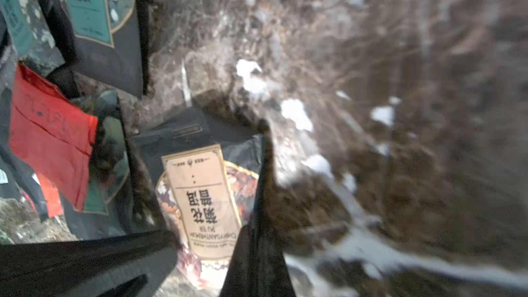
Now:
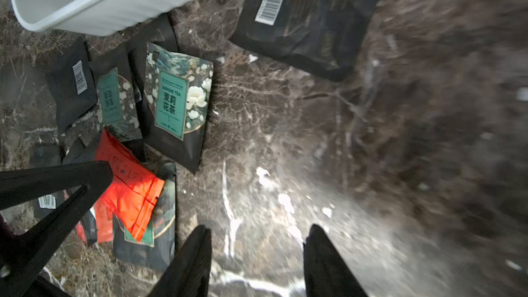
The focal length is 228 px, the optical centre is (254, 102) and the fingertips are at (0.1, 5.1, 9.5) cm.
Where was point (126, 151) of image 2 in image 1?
[49, 87]
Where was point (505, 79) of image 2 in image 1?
out of view
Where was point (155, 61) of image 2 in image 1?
out of view
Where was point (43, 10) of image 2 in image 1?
out of view
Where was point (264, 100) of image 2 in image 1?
out of view
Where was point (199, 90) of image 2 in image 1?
out of view
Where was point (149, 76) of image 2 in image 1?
out of view
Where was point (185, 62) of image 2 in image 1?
out of view
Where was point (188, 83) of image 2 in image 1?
out of view
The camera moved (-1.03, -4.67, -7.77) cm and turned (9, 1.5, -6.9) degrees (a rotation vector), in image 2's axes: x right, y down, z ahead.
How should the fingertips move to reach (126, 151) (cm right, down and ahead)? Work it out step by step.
Same point in image 1: (49, 87)
Lens distortion: small
With the camera's turn undone = (49, 87) rotated by (-9, -1.5, 6.9) degrees = (41, 97)
Disparity in x = 41 - 126 = -85 px
Pixels from centre = 41 - 254 = -213 px
Depth = (focal length * move right - pixels from centre * move ahead) / disparity = (228 * (-1.03) - (-213) * (-7.77)) / (-85) = (-234.84 - 1655.01) / (-85) = -1889.85 / (-85) = 22.2 cm
Right of the camera: about -12.5 cm
Down from the camera: about 4.5 cm
From the fingertips = (right, down, depth) - fingertips = (-12.5, 4.5, 22.2) - (0.1, 5.1, 9.5) = (-12.6, -0.6, 12.7) cm
Is that point where the fingertips would close? no
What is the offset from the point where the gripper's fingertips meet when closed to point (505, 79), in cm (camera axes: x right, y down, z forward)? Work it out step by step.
Same point in image 1: out of view, so can't triangulate
Depth by eye: about 11.1 cm
Right of the camera = (x - centre x) * depth / focal length = (505 - 254) * 11.1 / 228 = 12.2 cm
Down from the camera = (y - centre y) * depth / focal length = (79 - 102) * 11.1 / 228 = -1.1 cm
From the fingertips = (right, down, depth) - fingertips = (12.2, -1.1, 11.1) - (0.1, 5.1, 9.5) = (12.1, -6.2, 1.6) cm
Is that point where the fingertips would close? no
